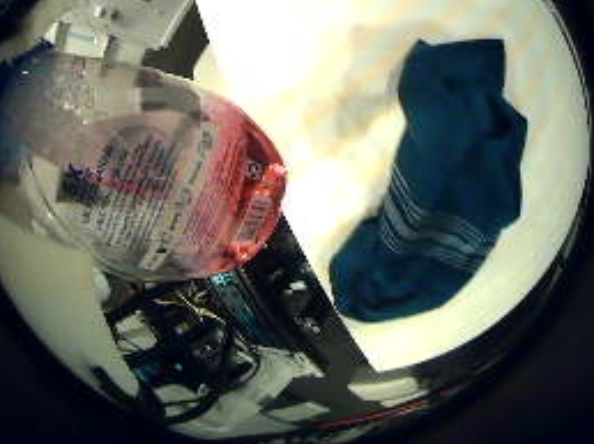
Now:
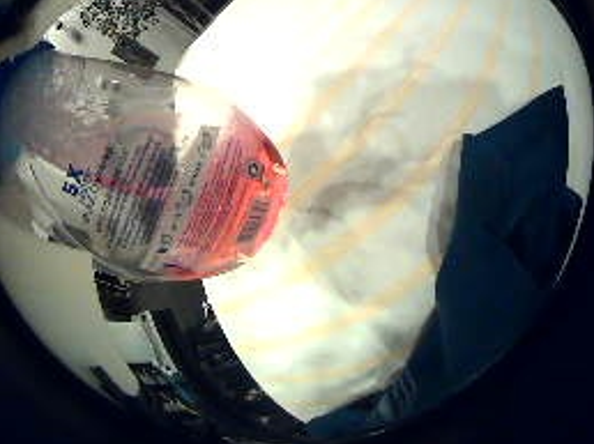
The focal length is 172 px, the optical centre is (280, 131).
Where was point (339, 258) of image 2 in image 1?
[350, 97]
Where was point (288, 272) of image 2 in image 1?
[319, 109]
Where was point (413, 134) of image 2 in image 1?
[393, 39]
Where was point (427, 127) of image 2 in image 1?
[401, 38]
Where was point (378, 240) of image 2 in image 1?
[371, 87]
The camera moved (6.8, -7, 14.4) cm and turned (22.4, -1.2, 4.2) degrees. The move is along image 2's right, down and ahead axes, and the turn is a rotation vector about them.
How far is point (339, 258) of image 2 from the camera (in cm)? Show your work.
Same point in image 1: (350, 97)
Lens distortion: too large to triangulate
Depth by eye ≈ 12.6 cm
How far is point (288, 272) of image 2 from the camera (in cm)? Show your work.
Same point in image 1: (319, 109)
Lens distortion: too large to triangulate
Depth by eye ≈ 14.3 cm
